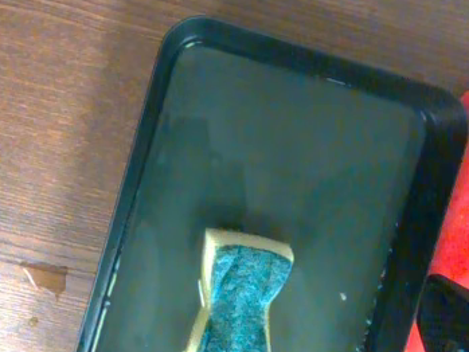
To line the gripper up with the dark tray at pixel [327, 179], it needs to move 8.1 cm right.
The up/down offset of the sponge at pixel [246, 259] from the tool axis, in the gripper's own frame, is 10.5 cm down.
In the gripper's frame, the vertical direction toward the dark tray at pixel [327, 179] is down.
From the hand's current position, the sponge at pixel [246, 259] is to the right.
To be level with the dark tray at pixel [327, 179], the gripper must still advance 18.3 cm.
